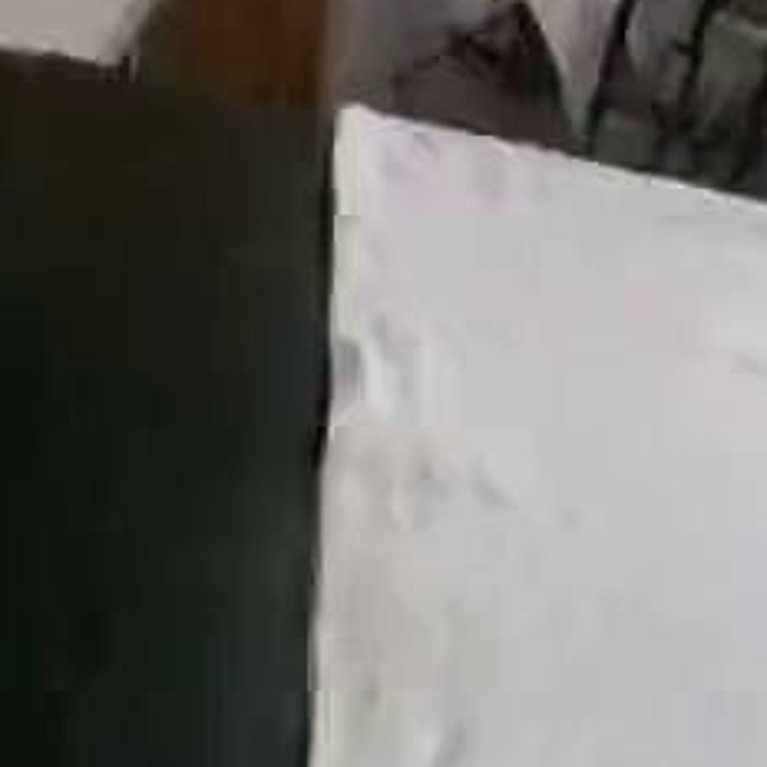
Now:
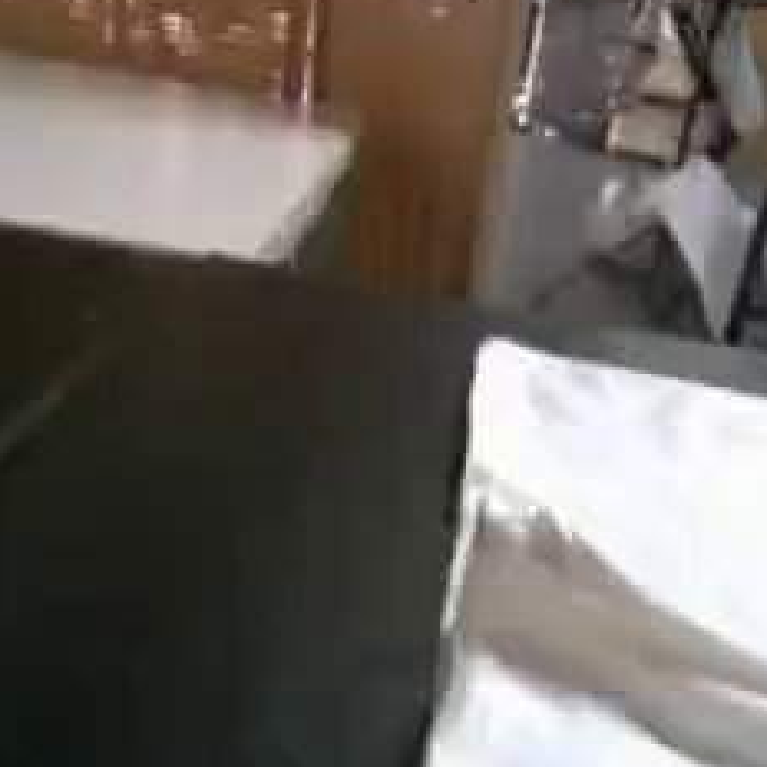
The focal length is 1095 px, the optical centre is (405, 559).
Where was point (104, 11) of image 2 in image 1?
out of view
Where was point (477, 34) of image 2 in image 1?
out of view
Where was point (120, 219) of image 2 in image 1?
out of view
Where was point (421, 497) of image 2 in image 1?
[257, 318]
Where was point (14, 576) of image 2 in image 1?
out of view
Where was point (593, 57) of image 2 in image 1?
out of view
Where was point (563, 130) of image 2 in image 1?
out of view
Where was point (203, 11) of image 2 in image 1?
out of view
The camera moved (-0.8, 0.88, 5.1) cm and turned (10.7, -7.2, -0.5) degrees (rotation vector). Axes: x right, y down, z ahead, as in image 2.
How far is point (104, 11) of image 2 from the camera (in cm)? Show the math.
In image 1: out of view, so can't triangulate
Depth ≈ 114.4 cm
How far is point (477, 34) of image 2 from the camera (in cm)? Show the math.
In image 1: out of view, so can't triangulate
Depth ≈ 92.5 cm
